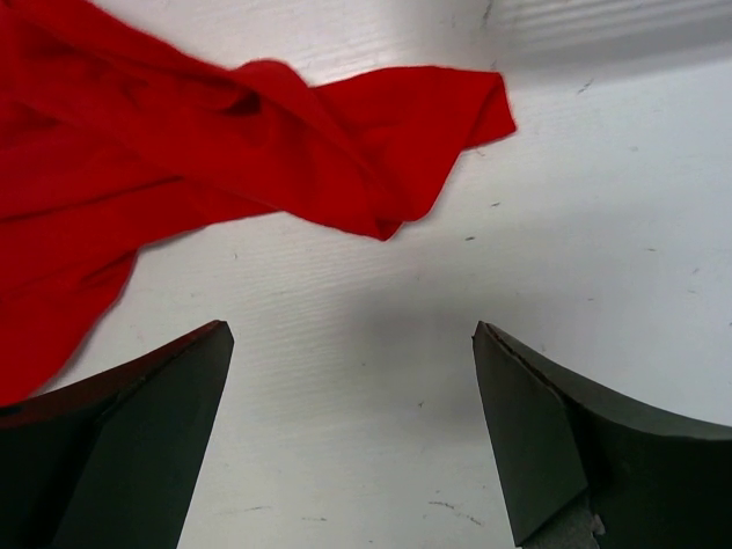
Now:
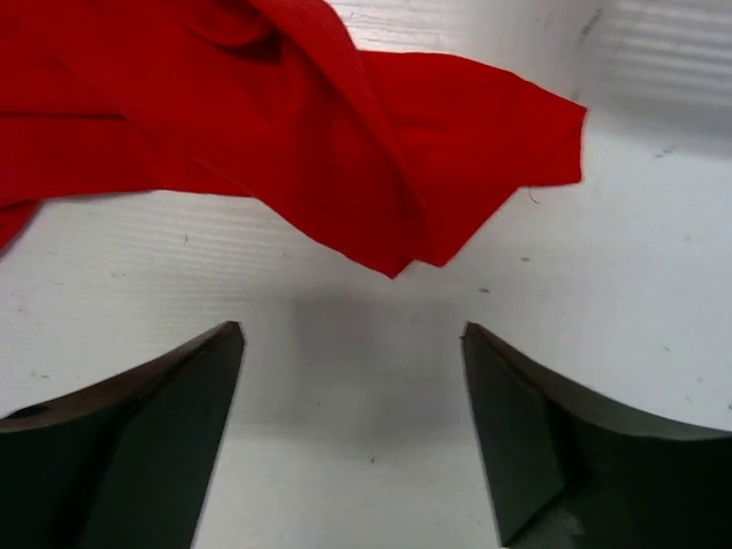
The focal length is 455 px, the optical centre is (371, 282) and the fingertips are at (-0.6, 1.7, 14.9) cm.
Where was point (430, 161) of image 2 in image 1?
[389, 149]
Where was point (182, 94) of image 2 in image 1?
[204, 148]
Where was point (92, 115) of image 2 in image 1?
[156, 182]
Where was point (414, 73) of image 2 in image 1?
[360, 89]
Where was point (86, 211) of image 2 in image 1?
[167, 253]
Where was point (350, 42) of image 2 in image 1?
[303, 83]
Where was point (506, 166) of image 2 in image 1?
[445, 137]
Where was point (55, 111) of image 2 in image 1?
[134, 186]
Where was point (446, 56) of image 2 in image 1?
[381, 70]
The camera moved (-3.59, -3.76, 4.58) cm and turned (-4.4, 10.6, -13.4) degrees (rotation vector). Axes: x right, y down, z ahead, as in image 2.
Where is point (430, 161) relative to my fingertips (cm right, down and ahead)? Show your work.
Match in image 1: (389, 149)
Lens distortion: small
Without the rotation = (389, 149) rotated by (4.4, -10.6, 13.4) degrees = (340, 108)
Parallax in x = 340 − 430 = -90 px
Pixels from centre = 340 − 371 = -31 px
Depth = (focal length × move right − pixels from centre × move ahead) ÷ parallax = (455 × (-3.59) − (-31) × 4.58) ÷ (-90) = (-1633.45 − (-141.98)) ÷ (-90) = -1491.47 ÷ (-90) = 16.6 cm
Right of the camera = (x − centre x) × depth ÷ focal length = (430 − 371) × 16.6 ÷ 455 = 2.2 cm
Down from the camera = (y − centre y) × depth ÷ focal length = (161 − 282) × 16.6 ÷ 455 = -4.4 cm
Offset = (right, down, depth) − fingertips = (2.2, -4.4, 16.6) − (-0.6, 1.7, 14.9) = (2.8, -6.1, 1.7) cm
Would the fingertips close on that exact spot? no
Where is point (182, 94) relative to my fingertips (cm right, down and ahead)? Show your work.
Match in image 1: (204, 148)
Lens distortion: small
Without the rotation = (204, 148) rotated by (4.4, -10.6, 13.4) degrees = (140, 46)
Parallax in y = 46 − 94 = -48 px
Pixels from centre = 46 − 282 = -236 px
Depth = (focal length × move down − pixels from centre × move ahead) ÷ parallax = (455 × (-3.76) − (-236) × 4.58) ÷ (-48) = (-1710.8 − (-1080.88)) ÷ (-48) = -629.92 ÷ (-48) = 13.1 cm
Right of the camera = (x − centre x) × depth ÷ focal length = (182 − 371) × 13.1 ÷ 455 = -5.4 cm
Down from the camera = (y − centre y) × depth ÷ focal length = (94 − 282) × 13.1 ÷ 455 = -5.4 cm
Offset = (right, down, depth) − fingertips = (-5.4, -5.4, 13.1) − (-0.6, 1.7, 14.9) = (-4.8, -7.1, -1.8) cm
Would the fingertips close on that exact spot? no
